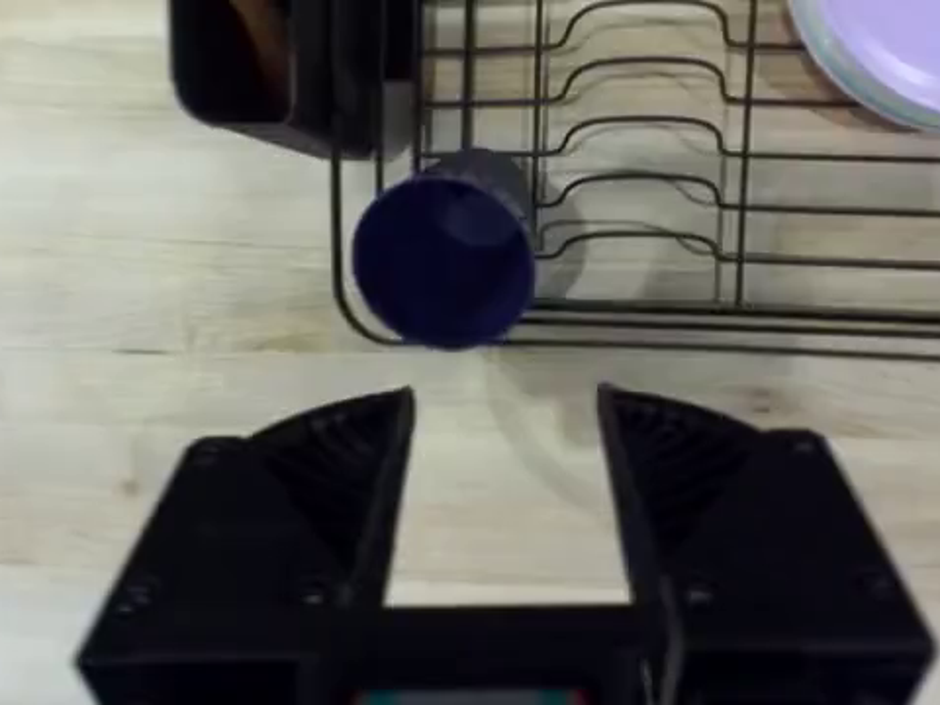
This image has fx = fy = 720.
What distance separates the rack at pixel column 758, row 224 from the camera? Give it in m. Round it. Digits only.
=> 0.39
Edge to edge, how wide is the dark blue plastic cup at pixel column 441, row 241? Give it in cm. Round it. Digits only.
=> 8
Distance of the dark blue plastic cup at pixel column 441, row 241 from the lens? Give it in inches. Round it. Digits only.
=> 15
